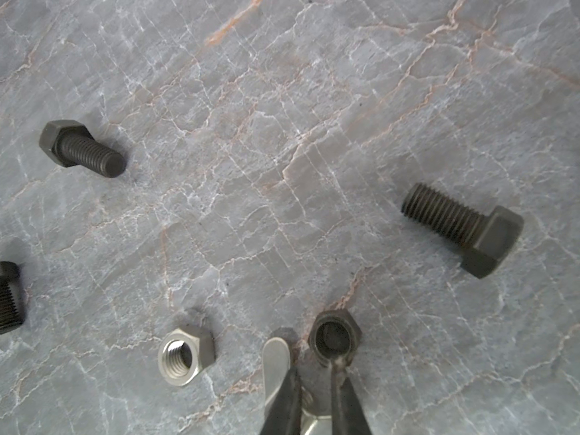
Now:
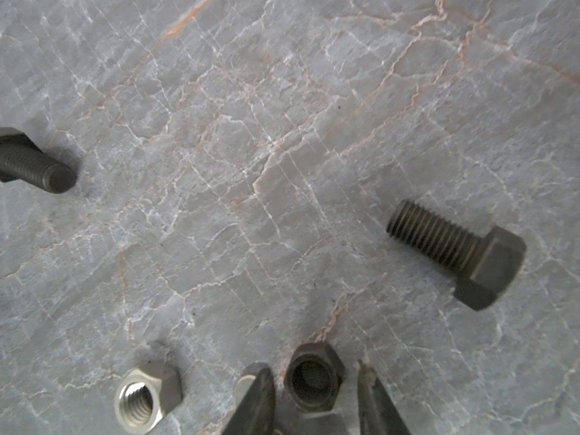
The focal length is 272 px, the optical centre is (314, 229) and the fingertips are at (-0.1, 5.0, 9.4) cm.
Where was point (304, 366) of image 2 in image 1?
[326, 328]
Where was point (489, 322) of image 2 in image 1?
[492, 293]
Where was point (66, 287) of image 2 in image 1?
[114, 260]
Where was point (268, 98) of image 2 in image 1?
[298, 96]
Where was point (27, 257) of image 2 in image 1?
[81, 233]
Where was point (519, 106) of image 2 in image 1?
[521, 104]
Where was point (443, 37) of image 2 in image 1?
[455, 44]
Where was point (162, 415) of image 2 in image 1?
[199, 370]
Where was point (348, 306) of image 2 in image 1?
[365, 278]
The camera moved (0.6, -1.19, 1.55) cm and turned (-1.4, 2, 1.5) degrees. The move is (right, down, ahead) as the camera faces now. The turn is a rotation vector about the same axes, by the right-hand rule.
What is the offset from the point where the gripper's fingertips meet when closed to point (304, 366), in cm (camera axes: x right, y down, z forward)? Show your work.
In image 1: (326, 328)
Lens distortion: small
Without the rotation = (326, 328) rotated by (1.4, -2, -1.5) degrees = (319, 320)
Disparity in y = 320 - 366 = -46 px
Pixels from centre = 320 - 229 = 91 px
Depth = (focal length * move down - pixels from centre * move ahead) / disparity = (272 * (-1.19) - 91 * 1.55) / (-46) = (-323.68 - 141.05) / (-46) = -464.73 / (-46) = 10.1 cm
Right of the camera ≈ -0.4 cm
Down from the camera ≈ 4.8 cm
From the fingertips = (right, down, depth) - fingertips = (-0.4, 4.8, 10.1) - (-0.1, 5.0, 9.4) = (-0.3, -0.2, 0.7) cm
Between the fingers? maybe
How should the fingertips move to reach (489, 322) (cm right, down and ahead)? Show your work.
In image 1: (492, 293)
Lens distortion: small
Without the rotation = (492, 293) rotated by (1.4, -2, -1.5) degrees = (479, 280)
Disparity in y = 280 - 322 = -42 px
Pixels from centre = 280 - 229 = 51 px
Depth = (focal length * move down - pixels from centre * move ahead) / disparity = (272 * (-1.19) - 51 * 1.55) / (-42) = (-323.68 - 79.05) / (-42) = -402.73 / (-42) = 9.6 cm
Right of the camera ≈ 6.2 cm
Down from the camera ≈ 3.1 cm
From the fingertips = (right, down, depth) - fingertips = (6.2, 3.1, 9.6) - (-0.1, 5.0, 9.4) = (6.3, -1.9, 0.2) cm
Between the fingers? no
